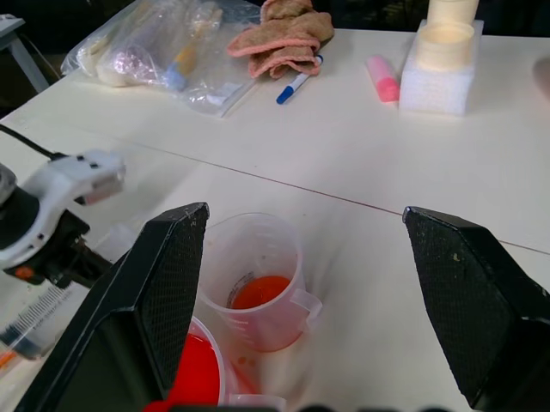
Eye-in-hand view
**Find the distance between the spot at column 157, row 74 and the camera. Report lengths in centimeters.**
~54.9 cm.

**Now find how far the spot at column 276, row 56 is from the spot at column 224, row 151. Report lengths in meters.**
~0.161 m.

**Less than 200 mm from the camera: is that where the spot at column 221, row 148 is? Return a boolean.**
False

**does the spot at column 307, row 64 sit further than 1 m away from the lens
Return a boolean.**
False

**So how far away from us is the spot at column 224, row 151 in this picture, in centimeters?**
~46.8 cm.

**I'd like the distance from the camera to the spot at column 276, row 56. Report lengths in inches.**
~19.4 in.

